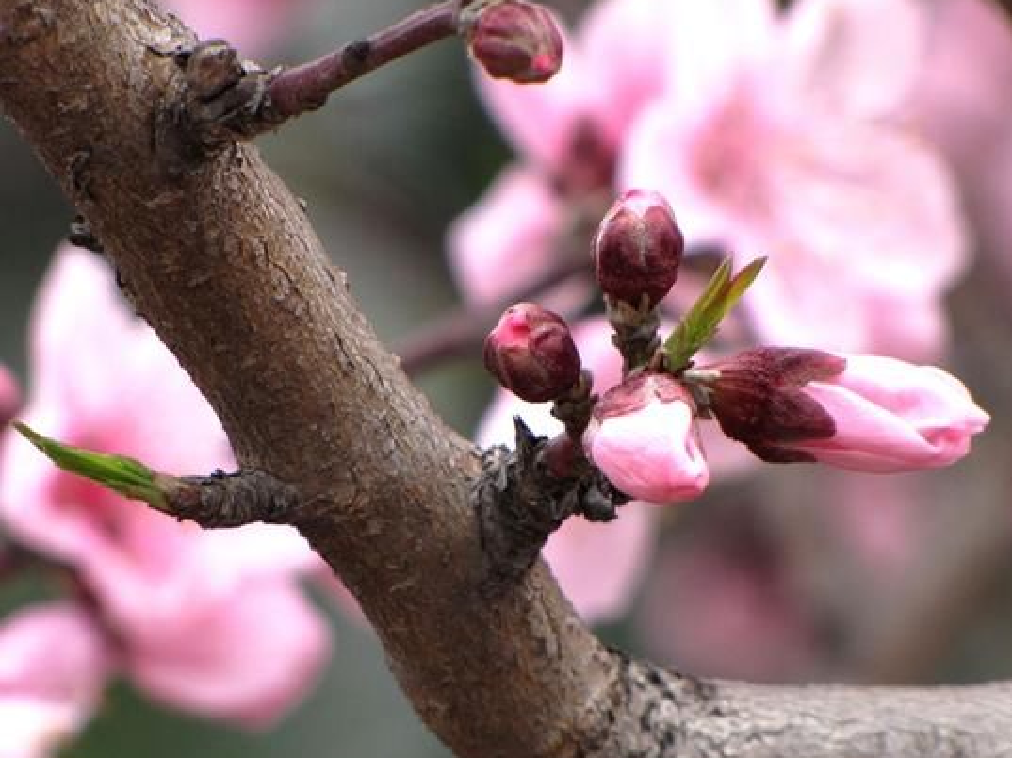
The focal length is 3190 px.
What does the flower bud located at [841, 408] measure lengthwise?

Roughly 0.7 in.

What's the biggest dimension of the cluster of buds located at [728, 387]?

Maybe 1.2 in.

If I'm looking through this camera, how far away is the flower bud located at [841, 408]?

That's 7.7 in.

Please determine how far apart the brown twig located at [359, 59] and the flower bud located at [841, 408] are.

1.5 in

